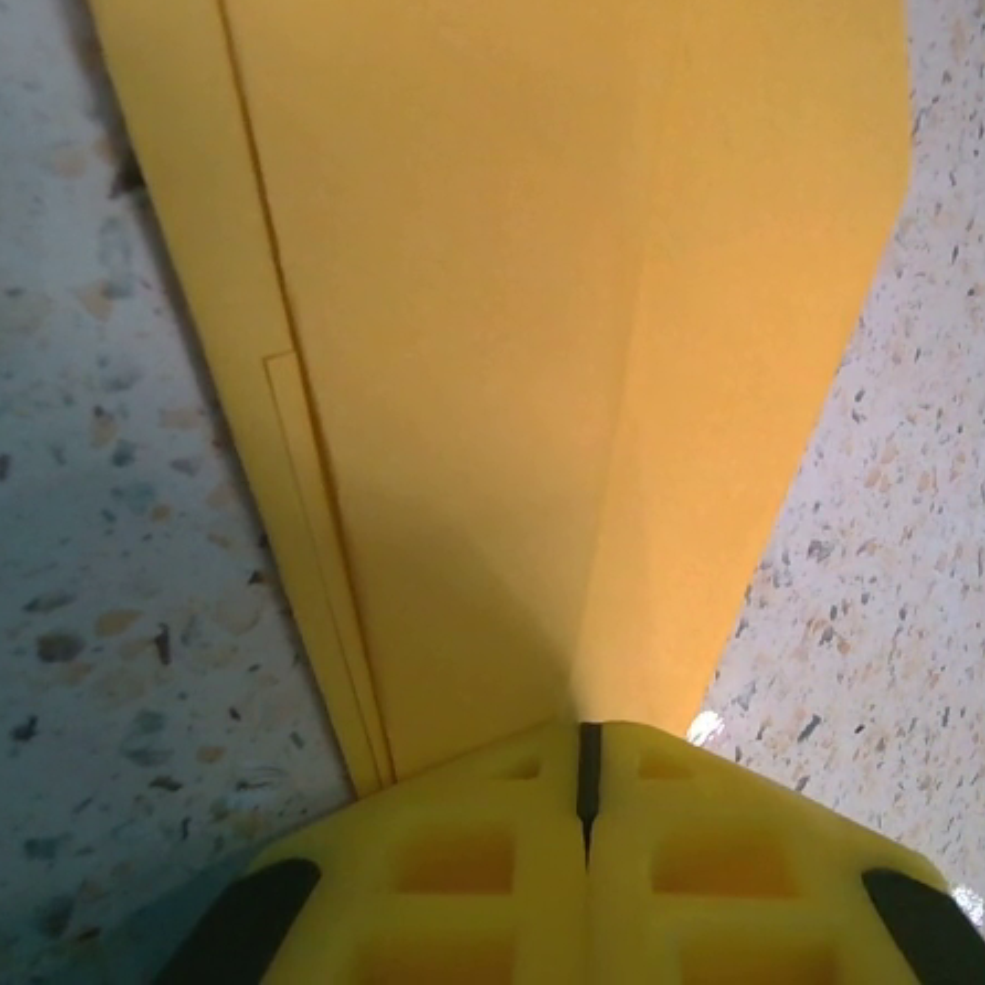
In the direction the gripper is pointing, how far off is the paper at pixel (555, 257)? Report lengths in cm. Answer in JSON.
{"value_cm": 1.4}

